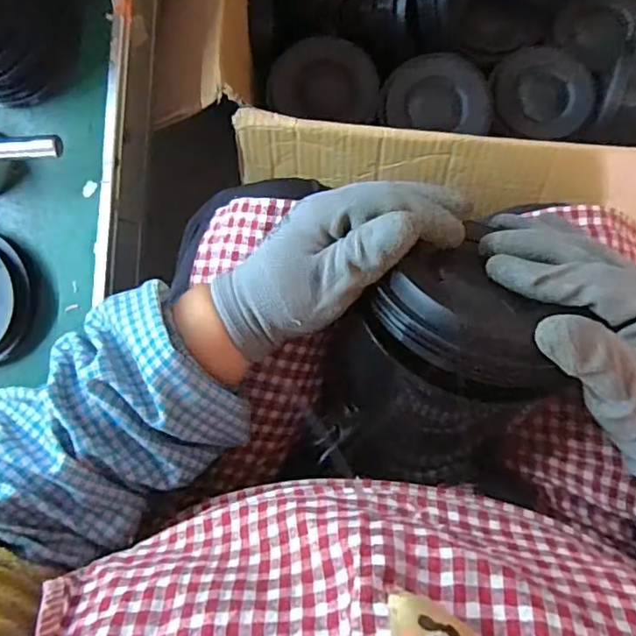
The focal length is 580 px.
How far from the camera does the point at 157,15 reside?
24.21 inches

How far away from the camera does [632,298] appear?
0.296m

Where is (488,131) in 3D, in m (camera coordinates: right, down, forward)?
(0.183, -0.205, 0.616)

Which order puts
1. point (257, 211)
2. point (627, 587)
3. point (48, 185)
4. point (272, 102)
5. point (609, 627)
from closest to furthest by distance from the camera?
point (609, 627), point (627, 587), point (257, 211), point (48, 185), point (272, 102)

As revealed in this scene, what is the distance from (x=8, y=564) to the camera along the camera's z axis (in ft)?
0.928

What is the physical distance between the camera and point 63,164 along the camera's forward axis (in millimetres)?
485

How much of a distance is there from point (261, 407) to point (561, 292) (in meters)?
0.194

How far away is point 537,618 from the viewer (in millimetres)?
232

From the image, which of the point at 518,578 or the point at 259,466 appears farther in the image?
the point at 259,466

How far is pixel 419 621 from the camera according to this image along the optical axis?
0.219m

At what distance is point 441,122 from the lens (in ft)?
2.016

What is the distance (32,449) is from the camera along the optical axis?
0.983ft

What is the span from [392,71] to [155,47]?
0.270 metres

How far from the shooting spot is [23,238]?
19.45 inches

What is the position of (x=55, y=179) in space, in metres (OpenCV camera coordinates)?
(-0.234, -0.125, 0.489)

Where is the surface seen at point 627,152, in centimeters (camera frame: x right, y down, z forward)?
(25.6, -14.1, 48.2)

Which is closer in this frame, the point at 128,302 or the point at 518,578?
the point at 518,578

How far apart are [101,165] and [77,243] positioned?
7.3 cm

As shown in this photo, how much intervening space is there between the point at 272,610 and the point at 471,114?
1.750 feet

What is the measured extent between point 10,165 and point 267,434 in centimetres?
33.2

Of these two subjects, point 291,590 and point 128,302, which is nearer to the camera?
point 291,590

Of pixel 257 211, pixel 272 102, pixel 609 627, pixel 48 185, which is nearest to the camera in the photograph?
pixel 609 627

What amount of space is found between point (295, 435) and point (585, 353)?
0.628 ft
